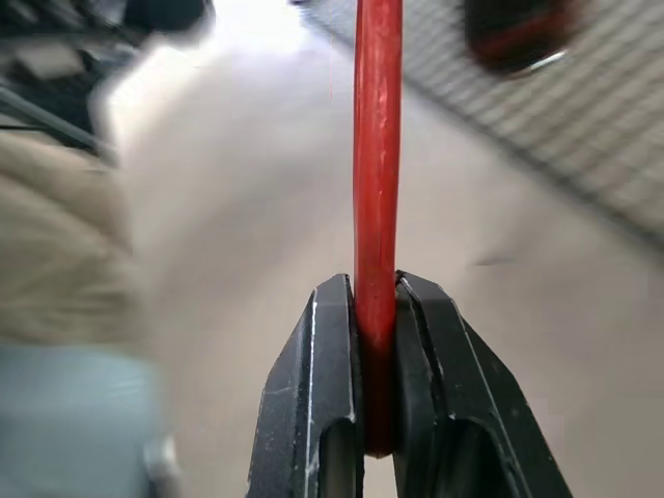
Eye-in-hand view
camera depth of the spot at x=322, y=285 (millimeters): 82
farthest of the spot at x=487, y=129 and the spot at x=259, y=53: spot at x=259, y=53
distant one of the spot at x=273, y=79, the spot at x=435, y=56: spot at x=273, y=79
